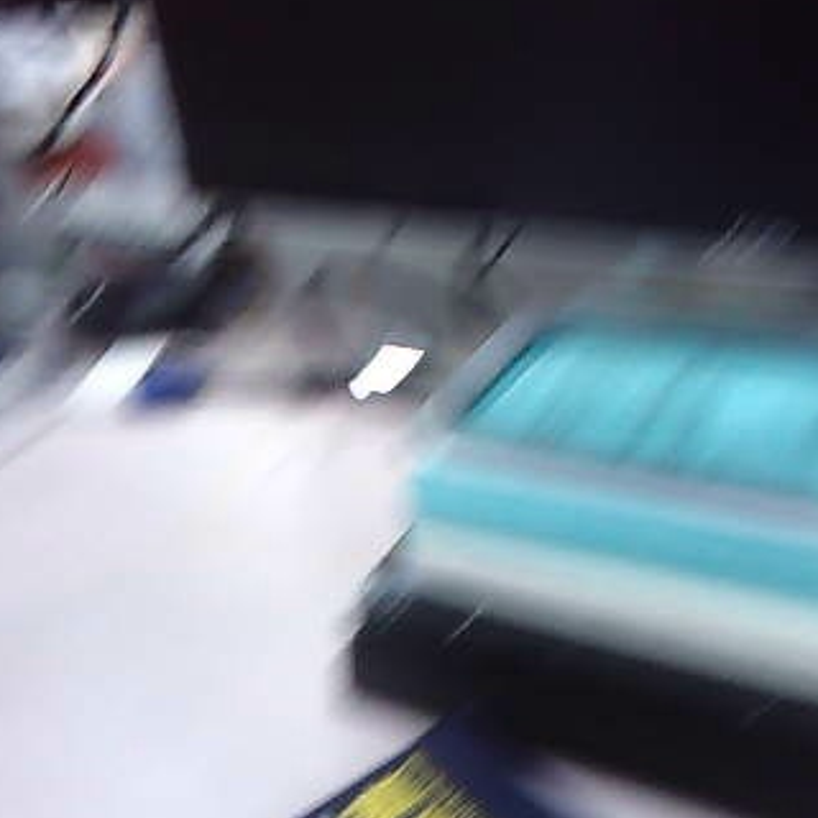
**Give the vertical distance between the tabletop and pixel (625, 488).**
0.102 metres

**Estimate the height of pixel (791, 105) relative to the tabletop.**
0.234 metres

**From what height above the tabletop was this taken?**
0.360 metres

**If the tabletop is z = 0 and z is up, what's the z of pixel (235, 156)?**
0.203 metres

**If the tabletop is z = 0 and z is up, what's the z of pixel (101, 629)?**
0.000 metres

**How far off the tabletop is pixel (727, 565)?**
0.084 metres

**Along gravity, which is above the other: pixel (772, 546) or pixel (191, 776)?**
Pixel (772, 546)

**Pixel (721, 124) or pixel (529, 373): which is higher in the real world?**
Pixel (721, 124)

